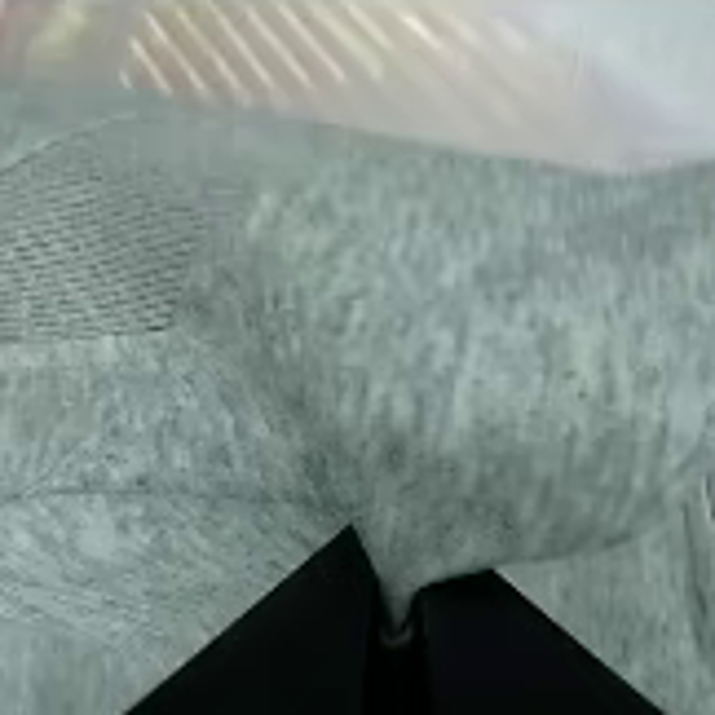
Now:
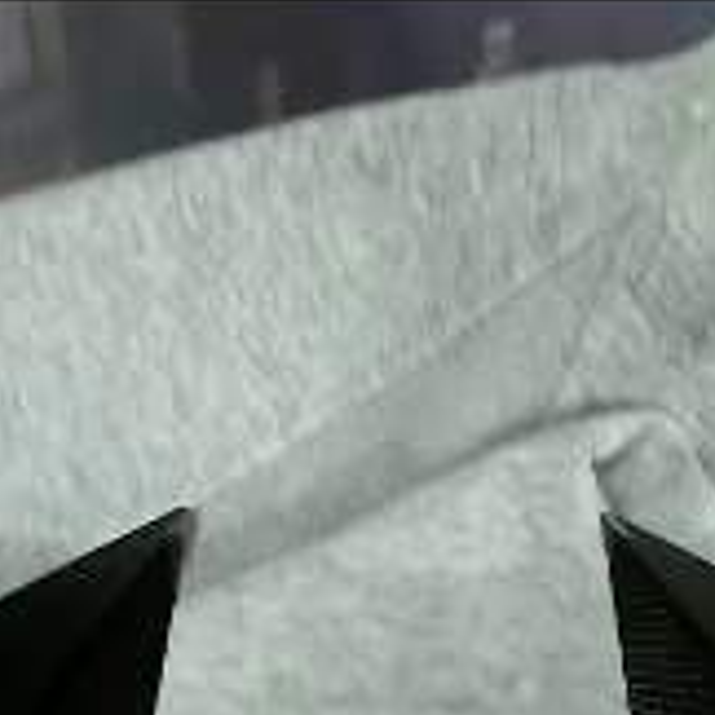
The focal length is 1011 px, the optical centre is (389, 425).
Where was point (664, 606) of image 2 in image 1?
on the gripper
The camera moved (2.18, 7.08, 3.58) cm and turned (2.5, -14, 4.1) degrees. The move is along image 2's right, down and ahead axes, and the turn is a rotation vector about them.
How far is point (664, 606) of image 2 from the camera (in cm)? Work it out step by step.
Same point in image 1: it moves with the camera, so can't triangulate
Depth by eye ≈ 9.9 cm
